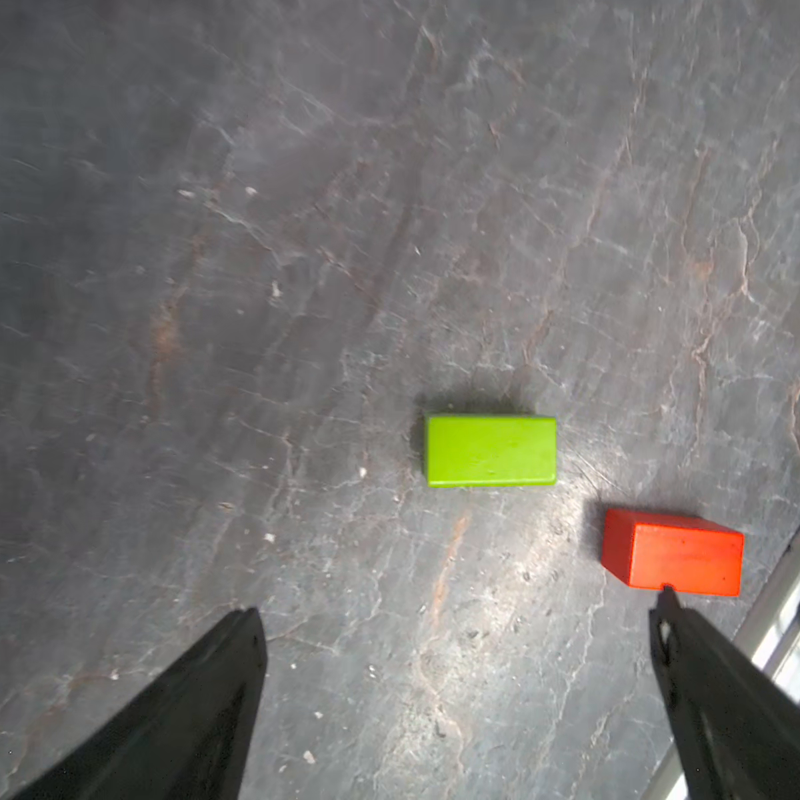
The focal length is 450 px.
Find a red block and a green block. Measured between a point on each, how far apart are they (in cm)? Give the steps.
Red block: pixel (659, 548), depth: about 21.4 cm
Green block: pixel (481, 451), depth: about 20.2 cm
Gap in the image plane: about 9.7 cm
Depth gap = 21.4 - 20.2 = 1.2 cm
Distance = sqrt(gap in the image plane^2 + depth gap^2) = sqrt(9.7^2 + 1.2^2) = 9.8 cm
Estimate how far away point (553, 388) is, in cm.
23.8
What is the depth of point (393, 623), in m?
0.223
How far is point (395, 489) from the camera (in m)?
0.225
